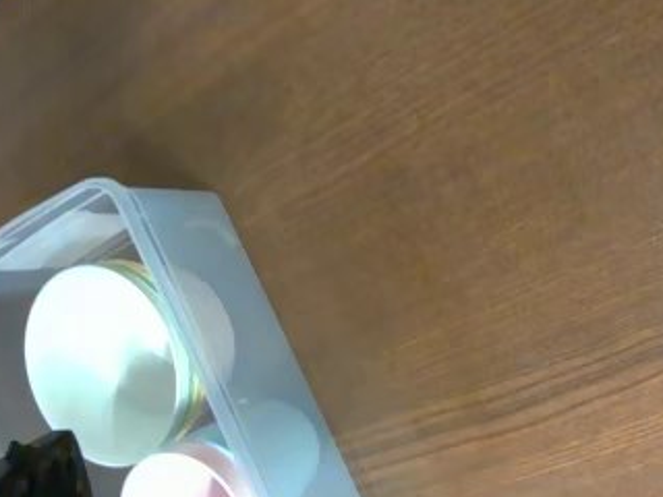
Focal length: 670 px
<question>Determine whether the container at pixel (x=100, y=222) is within 27 cm of the end-effector fingertips. Answer in JSON.</question>
<answer>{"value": false}</answer>
